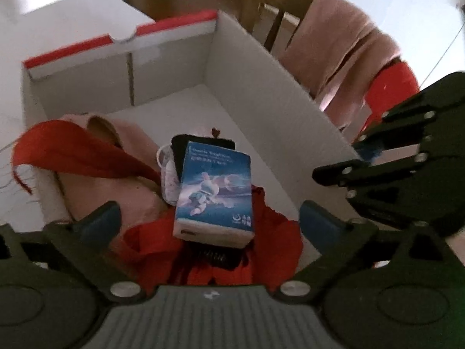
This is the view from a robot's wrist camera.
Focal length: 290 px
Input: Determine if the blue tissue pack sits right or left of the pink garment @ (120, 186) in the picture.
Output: Right.
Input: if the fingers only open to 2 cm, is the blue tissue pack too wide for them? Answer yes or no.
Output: Yes.
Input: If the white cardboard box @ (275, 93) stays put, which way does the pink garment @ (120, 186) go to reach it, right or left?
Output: Right.
